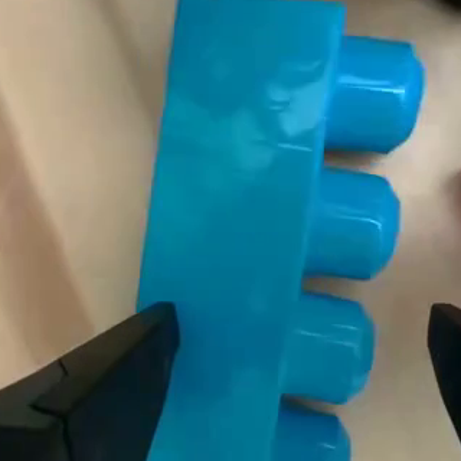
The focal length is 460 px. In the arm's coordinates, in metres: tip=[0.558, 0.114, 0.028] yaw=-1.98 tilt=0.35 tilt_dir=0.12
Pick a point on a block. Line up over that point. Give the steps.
Block: at (254, 225)
Going straight down, the gripper lands at: (302, 318)
Error right in the picture ~ -0.010 m
Error up in the picture ~ 0.022 m
Picture right, in the arm's axes = (cos(yaw), sin(yaw)) = (cos(-1.98), sin(-1.98)) = (-0.398, -0.917)
Picture up, in the arm's axes = (-sin(yaw), cos(yaw)) = (0.917, -0.398)
Move = error right * picture right + error up * picture up = -0.010 * (-0.398, -0.917) + 0.022 * (0.917, -0.398) = (0.024, 0.000) m
Goal = tip + move = (0.558, 0.114) + (0.024, 0.000) = (0.582, 0.114) m
Length of the move = sqrt(0.024**2 + 0.000**2) = 0.024 m
Lined up before the move (within 0.02 m)? 0.024 >= 0.02, so no
